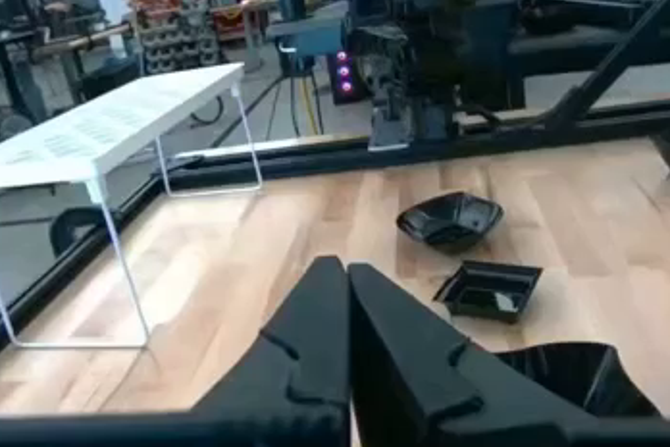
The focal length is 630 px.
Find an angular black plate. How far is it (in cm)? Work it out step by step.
Position in the image: (486, 291)
Opposite edges: (443, 283), (529, 296)
Size in pixels = √((529 − 443)² + (296 − 283)²) = 87 px
True size ≈ 5.7 cm
Distance = focal length × true size / size in pixels = 630 × 5.7 / 87 = 41.3 cm
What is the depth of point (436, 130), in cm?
70.4
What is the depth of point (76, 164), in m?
0.418
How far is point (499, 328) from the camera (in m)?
0.392
